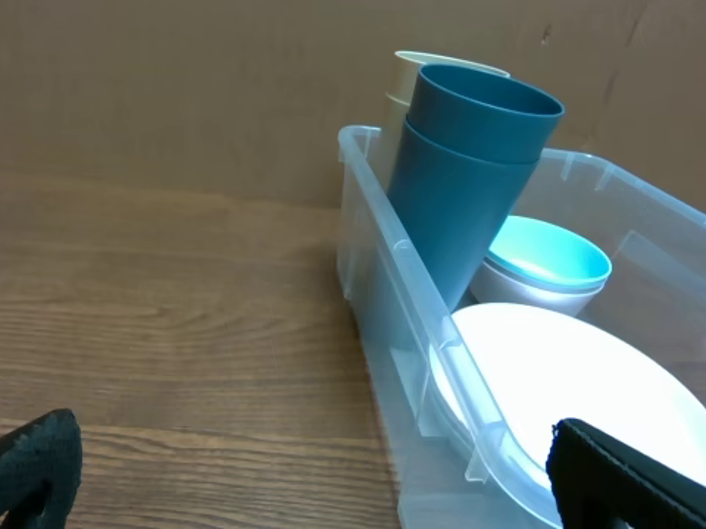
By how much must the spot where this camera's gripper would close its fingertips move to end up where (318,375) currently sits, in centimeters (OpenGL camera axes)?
(-1.8, -4.7, -25.4)

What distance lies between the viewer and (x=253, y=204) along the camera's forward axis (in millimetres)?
584

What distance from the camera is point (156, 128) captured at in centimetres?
54.9

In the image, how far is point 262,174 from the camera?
0.592 m

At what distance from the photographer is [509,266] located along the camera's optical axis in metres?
0.409

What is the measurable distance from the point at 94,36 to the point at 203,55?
11.6 centimetres

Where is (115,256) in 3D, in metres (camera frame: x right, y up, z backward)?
(-0.224, 0.008, -0.434)

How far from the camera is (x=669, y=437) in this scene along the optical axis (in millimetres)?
323

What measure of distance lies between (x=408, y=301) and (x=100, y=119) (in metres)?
0.482

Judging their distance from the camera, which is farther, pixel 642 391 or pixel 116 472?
pixel 642 391

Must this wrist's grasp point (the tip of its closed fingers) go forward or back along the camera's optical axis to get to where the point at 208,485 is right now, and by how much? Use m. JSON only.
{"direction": "forward", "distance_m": 0.164}

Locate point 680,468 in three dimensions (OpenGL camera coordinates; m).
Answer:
(0.200, -0.125, -0.304)

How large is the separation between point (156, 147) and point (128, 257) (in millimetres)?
185

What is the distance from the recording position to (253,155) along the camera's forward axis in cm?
57.7

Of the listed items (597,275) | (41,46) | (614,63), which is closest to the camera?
(597,275)

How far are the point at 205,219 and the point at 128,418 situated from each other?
0.941ft

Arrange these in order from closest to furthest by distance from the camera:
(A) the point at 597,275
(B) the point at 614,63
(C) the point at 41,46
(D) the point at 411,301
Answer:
(D) the point at 411,301, (A) the point at 597,275, (C) the point at 41,46, (B) the point at 614,63

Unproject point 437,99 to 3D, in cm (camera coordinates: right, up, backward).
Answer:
(4.7, 9.3, -27.2)

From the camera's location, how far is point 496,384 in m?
0.348

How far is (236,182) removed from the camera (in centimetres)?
59.4

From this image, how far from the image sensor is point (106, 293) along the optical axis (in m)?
0.387

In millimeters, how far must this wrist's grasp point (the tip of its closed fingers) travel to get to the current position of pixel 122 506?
204

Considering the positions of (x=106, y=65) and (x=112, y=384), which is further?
(x=106, y=65)

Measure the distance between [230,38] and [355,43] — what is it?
0.136 m

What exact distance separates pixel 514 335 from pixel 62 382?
32.9cm

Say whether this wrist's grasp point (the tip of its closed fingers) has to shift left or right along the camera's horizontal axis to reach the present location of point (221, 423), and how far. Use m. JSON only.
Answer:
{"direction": "left", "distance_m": 0.076}

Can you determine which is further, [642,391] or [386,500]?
[642,391]
